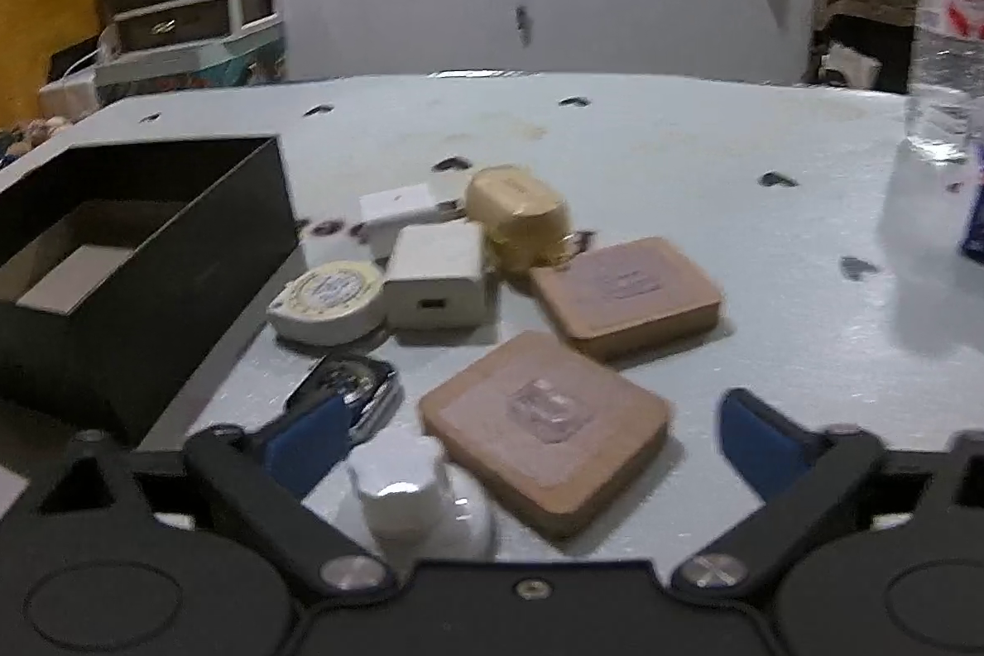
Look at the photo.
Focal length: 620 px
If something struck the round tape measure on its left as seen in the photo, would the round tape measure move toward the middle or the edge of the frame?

the middle

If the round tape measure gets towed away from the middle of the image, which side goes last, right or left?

right

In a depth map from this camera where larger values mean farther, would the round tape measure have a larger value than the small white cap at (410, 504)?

yes

